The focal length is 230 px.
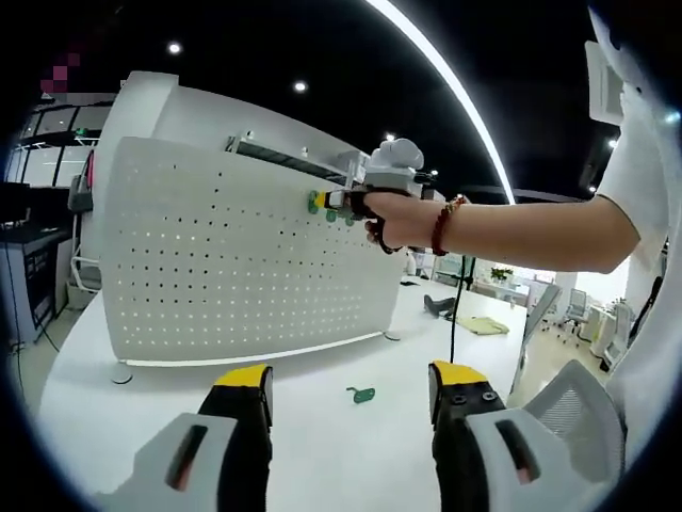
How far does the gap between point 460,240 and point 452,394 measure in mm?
165

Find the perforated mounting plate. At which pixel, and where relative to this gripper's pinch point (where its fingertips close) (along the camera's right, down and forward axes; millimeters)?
[213, 267], offset (-210, -41, 192)

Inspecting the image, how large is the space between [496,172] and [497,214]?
4846 millimetres

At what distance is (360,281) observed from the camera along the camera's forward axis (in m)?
0.545

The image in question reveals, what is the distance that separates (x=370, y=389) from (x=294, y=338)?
19.4 centimetres

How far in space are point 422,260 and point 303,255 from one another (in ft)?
15.288

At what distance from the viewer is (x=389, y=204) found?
10.48 inches

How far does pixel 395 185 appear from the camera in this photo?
27.0 centimetres

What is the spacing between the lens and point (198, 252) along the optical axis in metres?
0.296

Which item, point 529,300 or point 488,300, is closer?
point 488,300

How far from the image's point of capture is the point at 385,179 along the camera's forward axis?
0.901ft

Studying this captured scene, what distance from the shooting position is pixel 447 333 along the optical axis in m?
0.726

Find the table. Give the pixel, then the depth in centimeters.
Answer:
(320,448), 21.7 centimeters

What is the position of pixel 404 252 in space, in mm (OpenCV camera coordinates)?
(169, -26, 646)

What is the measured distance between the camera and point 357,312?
1.845 feet

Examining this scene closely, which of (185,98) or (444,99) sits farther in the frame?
(444,99)

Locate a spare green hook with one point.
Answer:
(360, 394)

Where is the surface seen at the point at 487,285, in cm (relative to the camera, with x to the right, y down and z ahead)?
(213.7, 36.7, 293.1)

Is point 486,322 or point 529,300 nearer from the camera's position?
point 486,322

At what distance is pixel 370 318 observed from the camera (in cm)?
60.5
